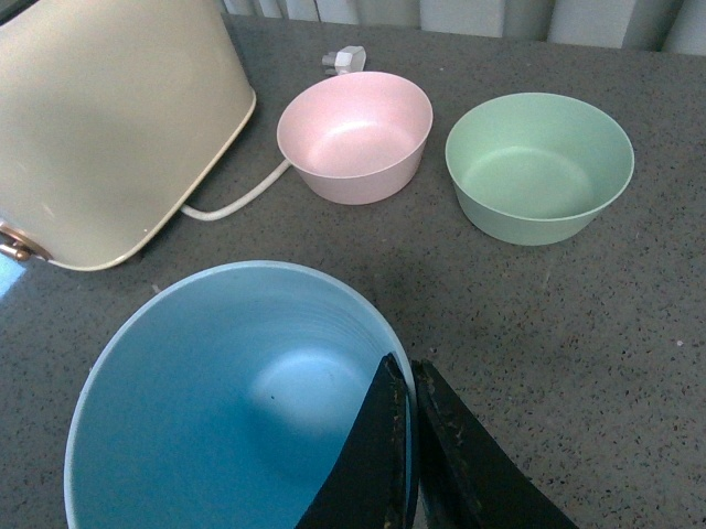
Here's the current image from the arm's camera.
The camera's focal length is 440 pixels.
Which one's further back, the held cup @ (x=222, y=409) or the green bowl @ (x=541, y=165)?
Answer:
green bowl
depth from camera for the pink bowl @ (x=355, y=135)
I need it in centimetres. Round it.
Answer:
38
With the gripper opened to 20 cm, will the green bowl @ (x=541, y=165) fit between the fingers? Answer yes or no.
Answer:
yes
